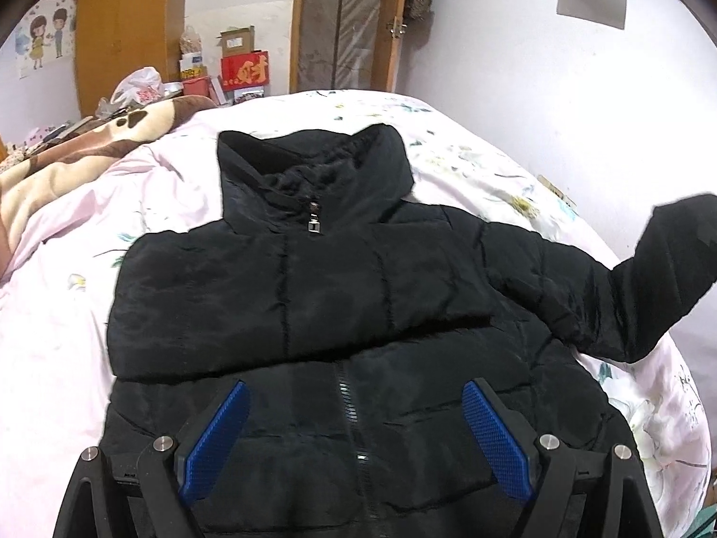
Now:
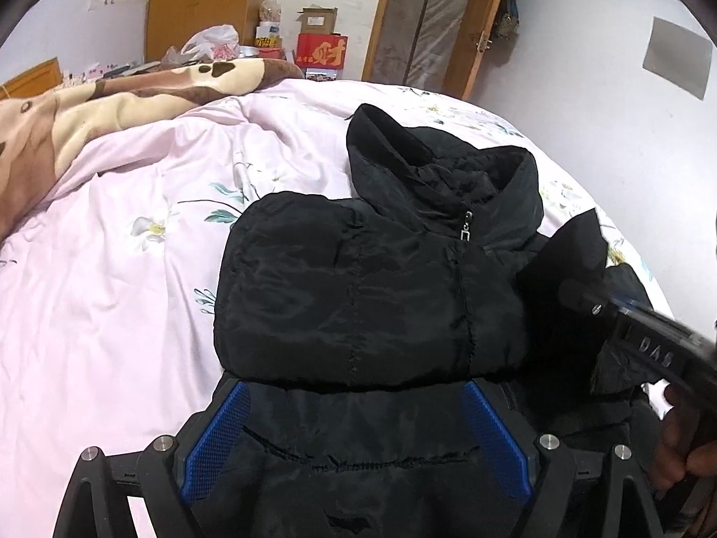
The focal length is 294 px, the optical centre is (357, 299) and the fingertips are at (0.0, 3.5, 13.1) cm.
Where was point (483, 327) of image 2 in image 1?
[300, 311]
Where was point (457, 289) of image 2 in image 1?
[278, 280]
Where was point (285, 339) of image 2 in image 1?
[137, 347]
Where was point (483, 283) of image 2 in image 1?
[303, 269]
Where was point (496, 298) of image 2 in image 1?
[318, 281]
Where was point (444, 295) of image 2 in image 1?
[259, 289]
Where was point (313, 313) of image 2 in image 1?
[156, 325]
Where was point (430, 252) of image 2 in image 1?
[254, 254]
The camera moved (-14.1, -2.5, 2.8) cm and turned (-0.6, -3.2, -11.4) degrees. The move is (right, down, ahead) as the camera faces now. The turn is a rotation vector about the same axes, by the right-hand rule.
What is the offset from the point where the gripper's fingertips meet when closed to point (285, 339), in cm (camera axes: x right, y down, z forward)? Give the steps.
In image 1: (137, 347)
Lens distortion: too large to triangulate
Estimated depth ≈ 19.4 cm
Right of the camera ≈ -4.9 cm
Down from the camera ≈ 2.7 cm
Offset = (right, down, depth) - fingertips = (-4.9, 2.7, 19.4) - (0.0, 3.5, 13.1) = (-4.9, -0.8, 6.3) cm
If I closed now, would that point be between the fingertips? no
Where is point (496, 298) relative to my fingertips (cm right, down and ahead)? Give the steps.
In image 1: (318, 281)
Lens distortion: too large to triangulate
Estimated depth ≈ 24.3 cm
Right of the camera ≈ 12.6 cm
Down from the camera ≈ 0.0 cm
Offset = (right, down, depth) - fingertips = (12.6, 0.0, 24.3) - (0.0, 3.5, 13.1) = (12.6, -3.5, 11.2) cm
If I closed now, would that point be between the fingertips? no
